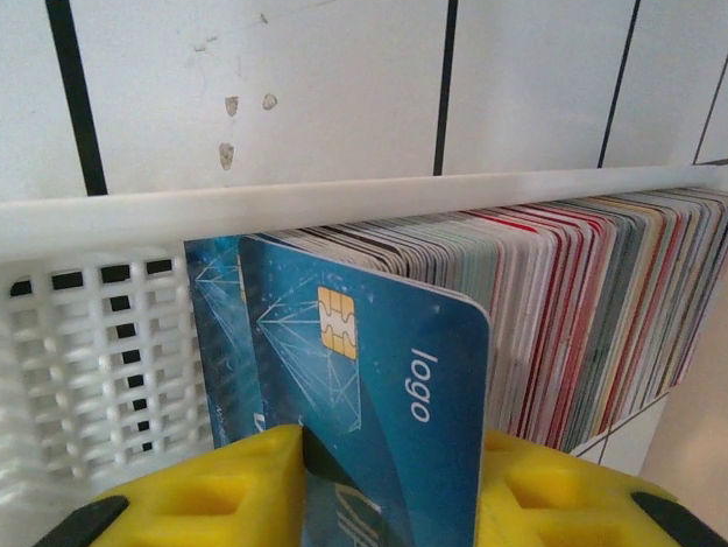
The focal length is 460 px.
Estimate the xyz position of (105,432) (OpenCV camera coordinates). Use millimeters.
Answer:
(-66, 40, 115)

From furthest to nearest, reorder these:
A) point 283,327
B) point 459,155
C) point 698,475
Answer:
point 698,475, point 459,155, point 283,327

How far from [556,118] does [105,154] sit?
0.16 m

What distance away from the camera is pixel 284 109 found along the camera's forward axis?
116 mm

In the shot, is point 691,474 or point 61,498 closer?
point 61,498

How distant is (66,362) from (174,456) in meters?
0.04

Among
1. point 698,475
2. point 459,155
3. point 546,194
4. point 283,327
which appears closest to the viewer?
point 283,327

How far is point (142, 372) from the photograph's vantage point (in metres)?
0.12

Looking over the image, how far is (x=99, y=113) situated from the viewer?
0.309ft

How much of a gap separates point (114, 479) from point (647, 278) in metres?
0.17

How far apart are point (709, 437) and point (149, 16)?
1.674 ft

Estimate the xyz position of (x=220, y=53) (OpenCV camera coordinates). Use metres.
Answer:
(-0.032, -0.050, 0.103)

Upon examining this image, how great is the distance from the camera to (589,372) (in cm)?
14.1

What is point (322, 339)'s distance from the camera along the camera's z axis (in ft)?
0.24

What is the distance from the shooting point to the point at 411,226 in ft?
0.32

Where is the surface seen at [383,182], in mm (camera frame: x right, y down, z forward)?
(4, -18, 92)

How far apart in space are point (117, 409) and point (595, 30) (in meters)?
0.20

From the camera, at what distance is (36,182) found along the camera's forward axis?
92 millimetres

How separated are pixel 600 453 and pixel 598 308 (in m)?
0.28

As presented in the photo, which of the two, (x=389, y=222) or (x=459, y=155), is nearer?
(x=389, y=222)

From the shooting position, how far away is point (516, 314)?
0.10 meters

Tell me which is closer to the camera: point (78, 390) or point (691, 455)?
point (78, 390)

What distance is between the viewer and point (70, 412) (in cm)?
10.9
